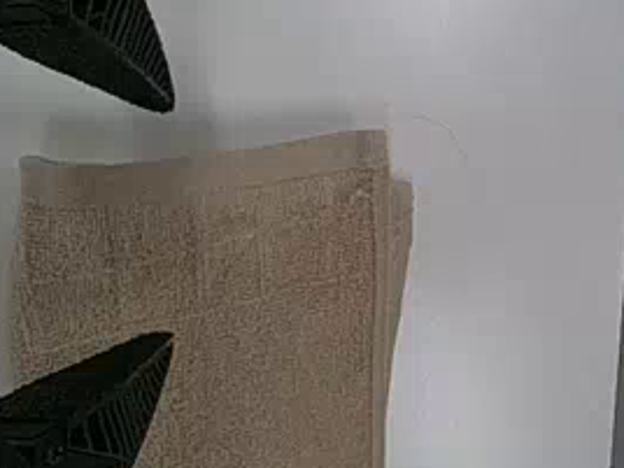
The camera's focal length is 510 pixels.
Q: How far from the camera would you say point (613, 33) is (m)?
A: 0.295
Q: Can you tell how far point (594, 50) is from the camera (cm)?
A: 29.2
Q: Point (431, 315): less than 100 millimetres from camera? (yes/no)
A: no
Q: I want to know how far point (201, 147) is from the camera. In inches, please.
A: 8.7
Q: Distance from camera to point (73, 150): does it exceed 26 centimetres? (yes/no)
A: no
